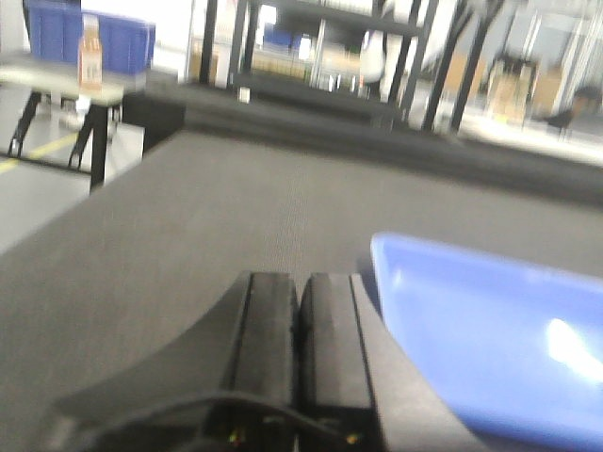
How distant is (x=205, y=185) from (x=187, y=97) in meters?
0.370

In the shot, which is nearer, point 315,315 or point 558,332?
point 315,315

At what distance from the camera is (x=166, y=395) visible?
2.59 inches

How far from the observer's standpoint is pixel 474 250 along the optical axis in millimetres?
658

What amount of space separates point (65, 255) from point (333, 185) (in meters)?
0.484

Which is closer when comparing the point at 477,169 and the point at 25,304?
the point at 25,304

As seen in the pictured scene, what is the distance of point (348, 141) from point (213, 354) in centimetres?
95.3

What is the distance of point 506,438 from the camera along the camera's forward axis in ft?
1.055

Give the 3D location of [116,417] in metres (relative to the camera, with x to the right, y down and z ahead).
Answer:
(-0.022, 0.027, 0.059)

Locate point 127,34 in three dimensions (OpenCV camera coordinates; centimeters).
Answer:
(-51.5, -54.1, 148.3)

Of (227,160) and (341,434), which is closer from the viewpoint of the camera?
(341,434)

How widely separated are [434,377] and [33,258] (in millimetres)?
368

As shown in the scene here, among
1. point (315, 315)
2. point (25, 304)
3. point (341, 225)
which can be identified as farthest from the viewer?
point (341, 225)

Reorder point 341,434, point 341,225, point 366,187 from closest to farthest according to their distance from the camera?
point 341,434, point 341,225, point 366,187

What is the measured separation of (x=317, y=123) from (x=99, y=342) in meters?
0.752

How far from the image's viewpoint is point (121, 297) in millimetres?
395

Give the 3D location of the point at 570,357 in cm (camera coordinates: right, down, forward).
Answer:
(26.5, 14.5, 44.4)

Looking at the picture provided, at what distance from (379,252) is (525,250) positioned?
0.325 meters

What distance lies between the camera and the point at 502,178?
101.4cm

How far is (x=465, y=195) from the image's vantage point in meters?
0.915

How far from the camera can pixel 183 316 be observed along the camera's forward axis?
1.261 feet

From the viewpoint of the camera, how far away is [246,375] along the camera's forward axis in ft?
0.249

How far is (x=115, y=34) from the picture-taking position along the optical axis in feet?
4.852
